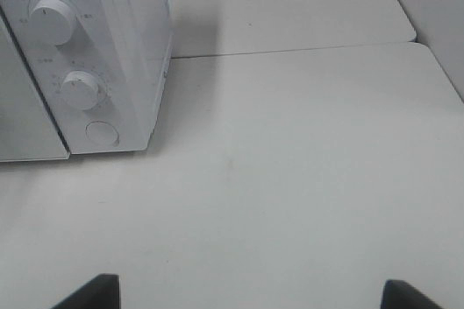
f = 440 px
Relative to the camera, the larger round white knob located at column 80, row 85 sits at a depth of 44.3 cm.
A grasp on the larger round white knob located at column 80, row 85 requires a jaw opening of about 3.7 cm.
